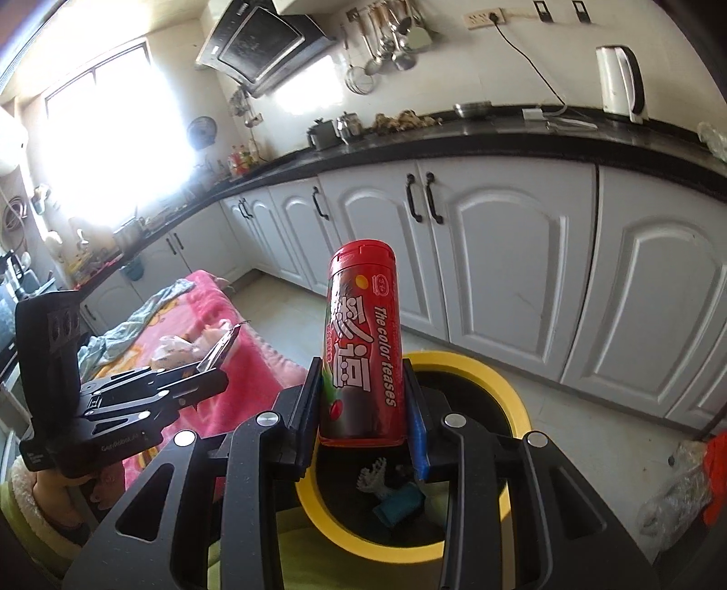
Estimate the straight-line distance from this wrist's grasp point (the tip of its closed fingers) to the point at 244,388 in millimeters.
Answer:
274

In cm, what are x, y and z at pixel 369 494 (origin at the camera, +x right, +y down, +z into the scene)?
(1.3, 32.7, 38.1)

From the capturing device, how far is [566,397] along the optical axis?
649mm

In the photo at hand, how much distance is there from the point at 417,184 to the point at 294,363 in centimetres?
48.7

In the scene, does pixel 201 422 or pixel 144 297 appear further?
pixel 144 297

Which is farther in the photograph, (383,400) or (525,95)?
(525,95)

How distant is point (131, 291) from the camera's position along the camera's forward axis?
4.523 ft

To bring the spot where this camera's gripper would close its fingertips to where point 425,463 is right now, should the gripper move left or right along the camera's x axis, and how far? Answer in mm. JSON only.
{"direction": "right", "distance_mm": 17}

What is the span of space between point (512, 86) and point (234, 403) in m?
1.17

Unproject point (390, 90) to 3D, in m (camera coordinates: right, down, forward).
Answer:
(0.132, -0.935, 0.997)

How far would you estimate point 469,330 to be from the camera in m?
0.79

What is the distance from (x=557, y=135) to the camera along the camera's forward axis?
30.8 centimetres

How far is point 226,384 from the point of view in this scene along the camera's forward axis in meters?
0.17

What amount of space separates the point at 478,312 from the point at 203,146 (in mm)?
2464

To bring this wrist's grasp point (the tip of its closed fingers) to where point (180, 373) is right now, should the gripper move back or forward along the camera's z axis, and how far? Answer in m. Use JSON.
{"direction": "forward", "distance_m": 0.049}

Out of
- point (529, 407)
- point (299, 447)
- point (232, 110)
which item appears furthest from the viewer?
point (232, 110)

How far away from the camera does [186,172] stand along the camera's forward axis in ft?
6.04

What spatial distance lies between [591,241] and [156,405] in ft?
2.09

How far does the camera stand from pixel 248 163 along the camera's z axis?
6.202 ft

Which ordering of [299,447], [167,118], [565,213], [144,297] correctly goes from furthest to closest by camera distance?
[167,118] > [144,297] > [565,213] > [299,447]

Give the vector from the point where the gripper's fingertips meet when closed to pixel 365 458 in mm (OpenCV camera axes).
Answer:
(7, 219, 265)

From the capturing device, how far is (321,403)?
100 mm

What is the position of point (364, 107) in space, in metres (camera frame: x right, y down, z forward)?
(0.017, -0.945, 1.149)

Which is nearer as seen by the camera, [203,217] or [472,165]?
[472,165]

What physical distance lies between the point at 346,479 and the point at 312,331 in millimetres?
1035

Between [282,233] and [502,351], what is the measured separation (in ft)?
3.57

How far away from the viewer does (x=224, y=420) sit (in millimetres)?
295
